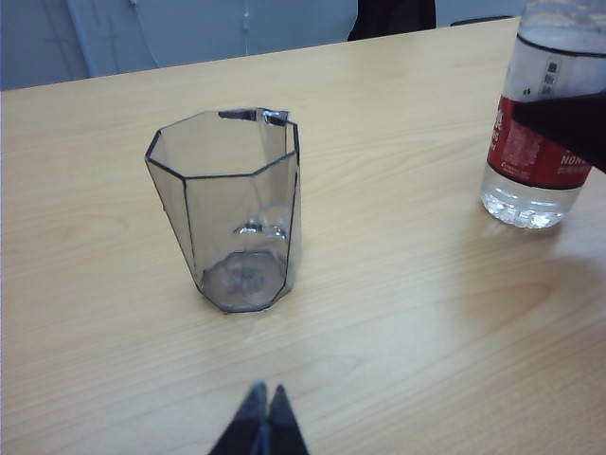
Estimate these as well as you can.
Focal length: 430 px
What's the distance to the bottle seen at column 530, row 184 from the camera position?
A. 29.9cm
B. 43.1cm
A
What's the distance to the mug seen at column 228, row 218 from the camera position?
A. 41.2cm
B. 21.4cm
B
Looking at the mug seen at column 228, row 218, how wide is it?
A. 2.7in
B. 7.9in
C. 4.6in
A
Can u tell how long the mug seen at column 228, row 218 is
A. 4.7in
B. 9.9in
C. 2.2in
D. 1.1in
A
